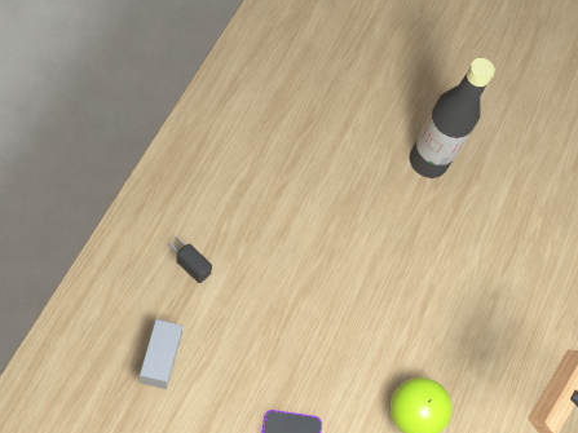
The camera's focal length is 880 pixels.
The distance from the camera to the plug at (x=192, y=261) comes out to 114 centimetres.
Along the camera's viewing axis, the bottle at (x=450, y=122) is 115 centimetres out.
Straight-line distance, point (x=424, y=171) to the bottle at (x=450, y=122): 13 centimetres.
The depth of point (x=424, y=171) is 126 centimetres.
